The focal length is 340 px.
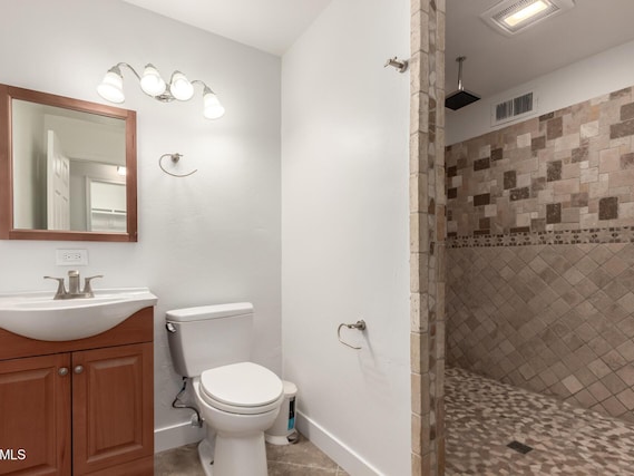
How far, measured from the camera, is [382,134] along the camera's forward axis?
1562 millimetres

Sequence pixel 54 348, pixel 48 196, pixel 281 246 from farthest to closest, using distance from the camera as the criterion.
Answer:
pixel 281 246
pixel 48 196
pixel 54 348

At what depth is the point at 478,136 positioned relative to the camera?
3051 millimetres

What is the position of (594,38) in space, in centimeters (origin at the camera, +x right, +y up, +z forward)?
(174, 125, 221)

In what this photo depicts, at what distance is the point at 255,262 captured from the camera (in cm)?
227

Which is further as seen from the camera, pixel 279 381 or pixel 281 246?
pixel 281 246

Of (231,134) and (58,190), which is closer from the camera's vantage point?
(58,190)

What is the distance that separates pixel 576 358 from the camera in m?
2.43

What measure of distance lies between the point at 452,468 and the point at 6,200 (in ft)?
8.39

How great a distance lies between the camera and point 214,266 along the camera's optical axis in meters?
2.12

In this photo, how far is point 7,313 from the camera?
1213 millimetres

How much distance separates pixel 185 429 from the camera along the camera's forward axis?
6.43ft

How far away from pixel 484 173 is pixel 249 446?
2732 mm

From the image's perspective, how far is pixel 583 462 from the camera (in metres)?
1.82

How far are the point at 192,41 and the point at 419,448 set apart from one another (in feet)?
8.04

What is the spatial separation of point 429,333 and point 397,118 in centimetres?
91

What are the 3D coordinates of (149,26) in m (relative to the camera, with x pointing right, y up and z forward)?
(-0.97, 1.23, 1.94)

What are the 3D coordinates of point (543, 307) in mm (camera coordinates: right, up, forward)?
(1676, -513, 2605)

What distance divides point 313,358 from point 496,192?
207 centimetres

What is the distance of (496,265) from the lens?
290cm

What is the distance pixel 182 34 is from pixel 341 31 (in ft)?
3.21

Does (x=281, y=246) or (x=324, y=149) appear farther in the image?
(x=281, y=246)

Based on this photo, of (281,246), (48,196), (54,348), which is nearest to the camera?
(54,348)
